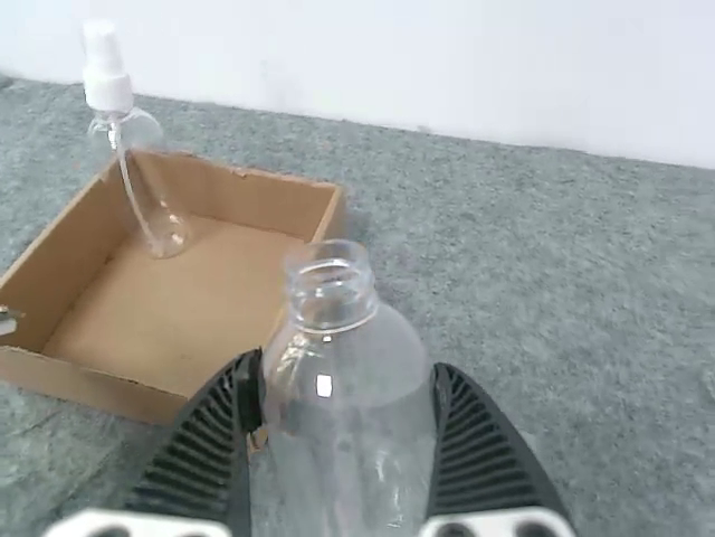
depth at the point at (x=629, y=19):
13.1 inches
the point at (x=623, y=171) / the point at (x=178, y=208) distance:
13.0 inches
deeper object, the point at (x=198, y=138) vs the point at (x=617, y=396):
the point at (x=198, y=138)
